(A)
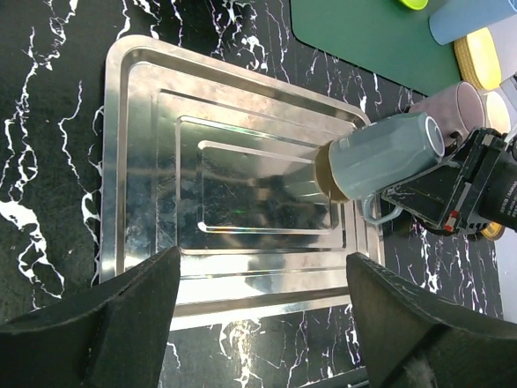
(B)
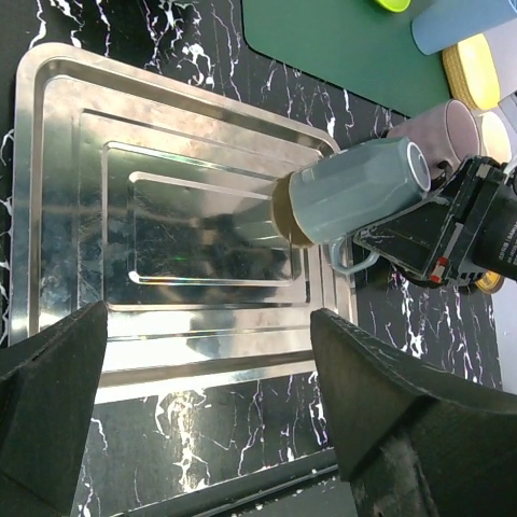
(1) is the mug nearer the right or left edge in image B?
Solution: right
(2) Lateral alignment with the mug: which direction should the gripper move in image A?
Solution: right
